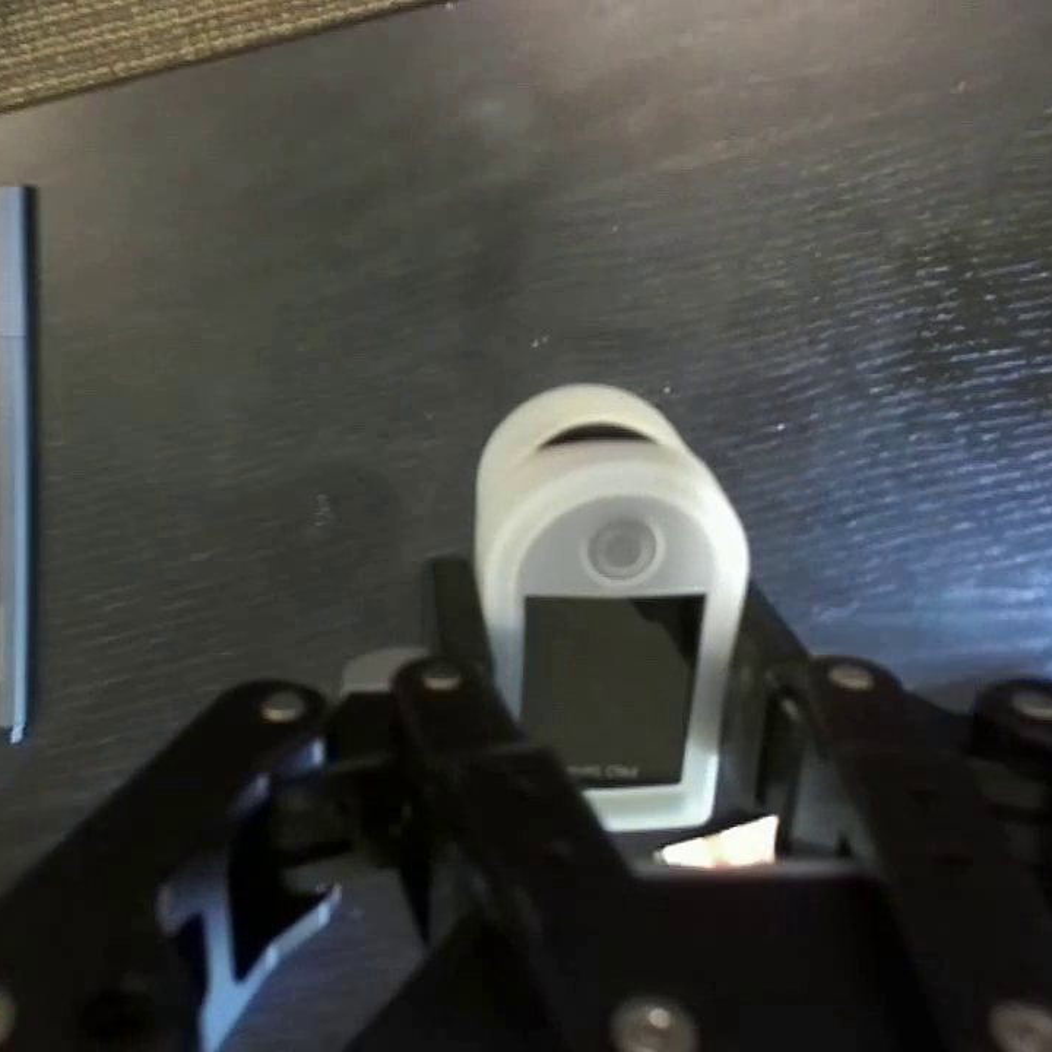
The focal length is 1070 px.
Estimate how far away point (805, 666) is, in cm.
13.4
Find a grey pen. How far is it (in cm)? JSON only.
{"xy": [12, 462], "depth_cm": 29.4}
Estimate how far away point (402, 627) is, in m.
0.317
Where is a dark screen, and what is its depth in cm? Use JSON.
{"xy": [614, 685], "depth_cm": 14.7}
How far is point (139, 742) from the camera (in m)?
0.328
